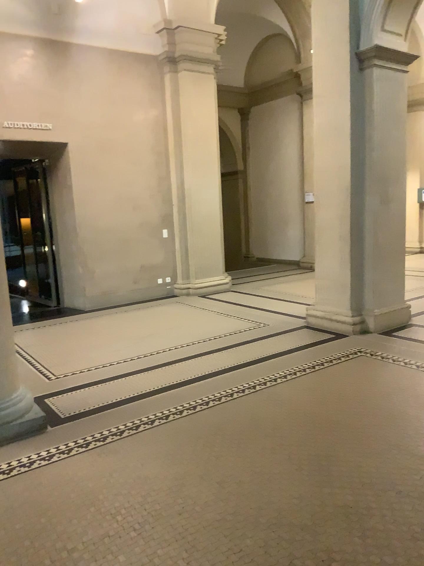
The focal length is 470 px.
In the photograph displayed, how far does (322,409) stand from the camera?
355 centimetres

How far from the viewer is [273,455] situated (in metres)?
2.92

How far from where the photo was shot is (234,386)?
4062 millimetres

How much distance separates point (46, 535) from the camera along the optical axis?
7.59 feet

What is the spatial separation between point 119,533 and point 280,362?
257 centimetres

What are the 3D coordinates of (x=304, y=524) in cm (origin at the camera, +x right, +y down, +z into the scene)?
(46, 120, 229)

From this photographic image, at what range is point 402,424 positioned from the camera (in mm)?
3217

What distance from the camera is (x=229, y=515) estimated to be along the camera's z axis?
2377mm

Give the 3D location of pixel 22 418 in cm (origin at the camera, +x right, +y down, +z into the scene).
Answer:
(-136, 102, 339)

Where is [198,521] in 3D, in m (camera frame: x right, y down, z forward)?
(-0.06, 1.22, 2.34)

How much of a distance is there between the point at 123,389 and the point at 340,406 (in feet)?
6.04

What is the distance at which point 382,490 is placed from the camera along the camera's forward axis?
250cm

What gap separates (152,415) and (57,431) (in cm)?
69

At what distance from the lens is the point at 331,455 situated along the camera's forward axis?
2.88 meters

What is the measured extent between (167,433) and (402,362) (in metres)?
2.34

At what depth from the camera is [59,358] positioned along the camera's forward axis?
4.85 m
